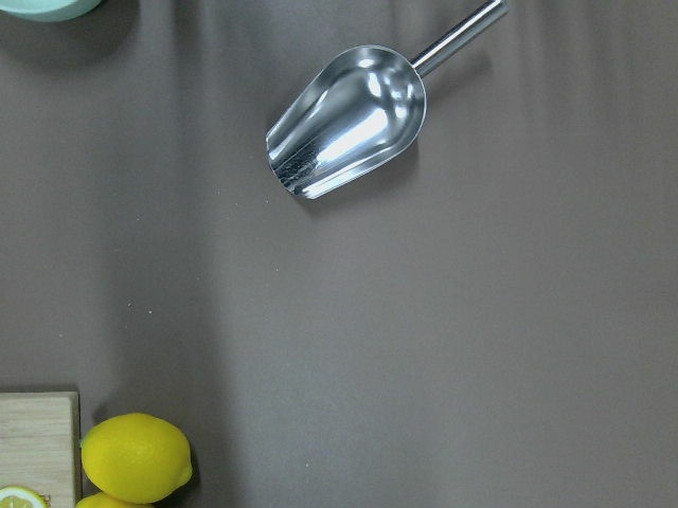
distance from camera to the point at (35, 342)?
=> 42.6 centimetres
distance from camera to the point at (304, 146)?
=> 42.5 centimetres
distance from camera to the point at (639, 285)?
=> 46.4 centimetres
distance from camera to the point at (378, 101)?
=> 42.2 centimetres
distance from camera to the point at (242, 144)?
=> 43.9 centimetres
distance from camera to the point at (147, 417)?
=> 40.5 centimetres
